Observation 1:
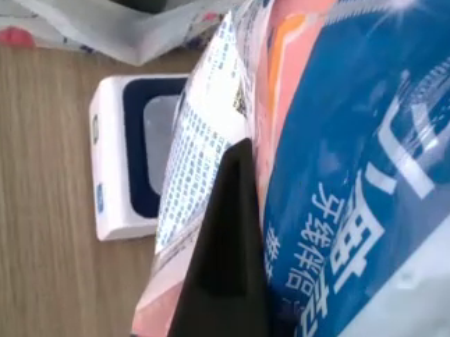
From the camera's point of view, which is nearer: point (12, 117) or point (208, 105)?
Point (208, 105)
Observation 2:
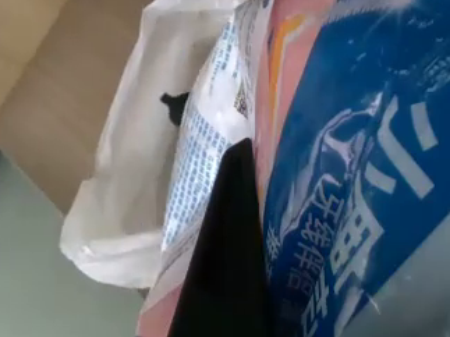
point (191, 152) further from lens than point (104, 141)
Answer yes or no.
No
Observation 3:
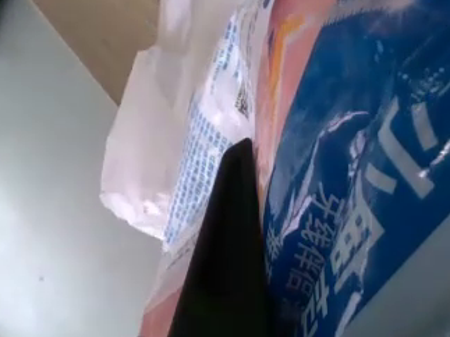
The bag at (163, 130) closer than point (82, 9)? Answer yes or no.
Yes
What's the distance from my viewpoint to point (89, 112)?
1486 mm
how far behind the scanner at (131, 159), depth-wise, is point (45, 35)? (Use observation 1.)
50 mm
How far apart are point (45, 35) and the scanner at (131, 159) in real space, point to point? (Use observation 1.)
120 mm
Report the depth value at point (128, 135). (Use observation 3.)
267 mm
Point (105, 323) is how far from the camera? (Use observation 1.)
287 mm
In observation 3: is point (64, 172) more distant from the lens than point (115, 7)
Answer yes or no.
Yes
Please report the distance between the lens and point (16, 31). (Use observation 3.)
1679 mm
